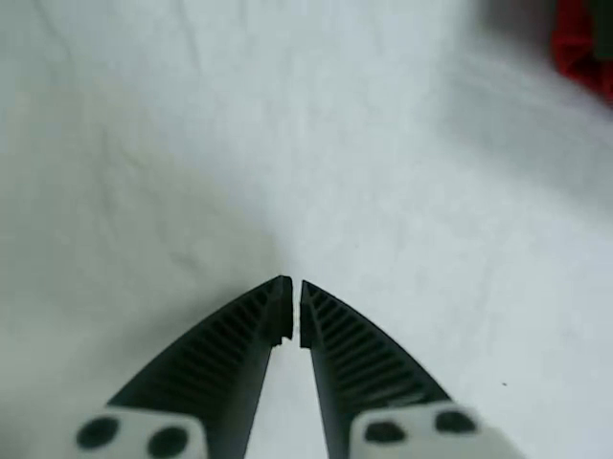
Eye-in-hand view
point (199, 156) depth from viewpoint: 0.13 m.
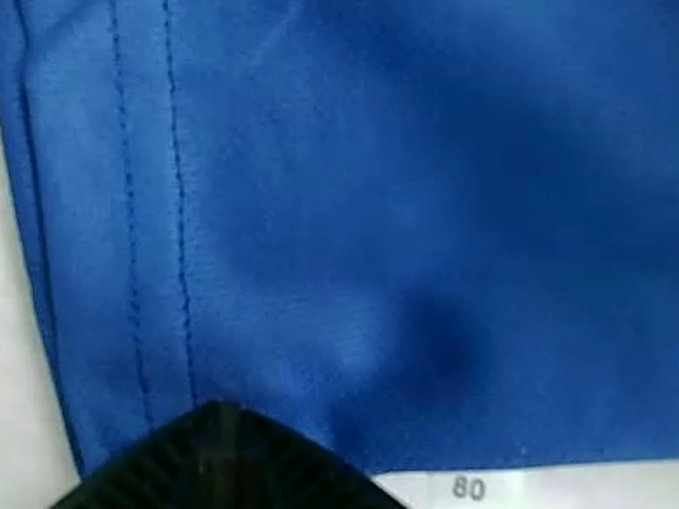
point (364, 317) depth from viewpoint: 0.12 m.
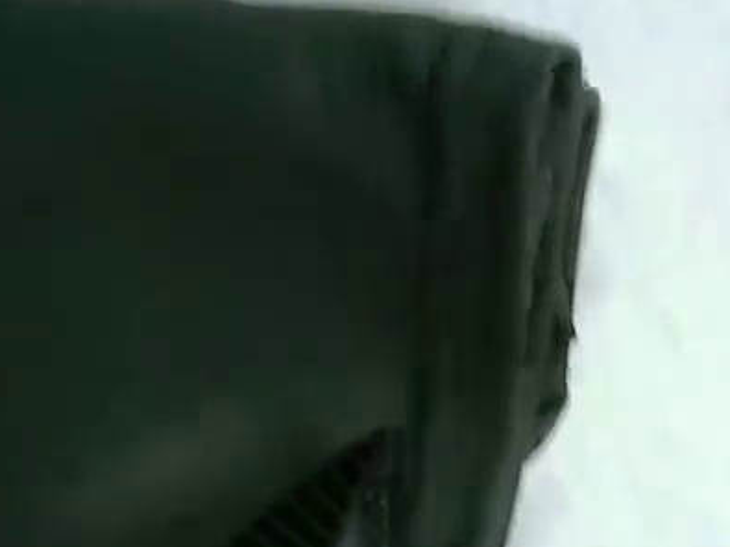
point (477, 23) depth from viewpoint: 0.16 m.
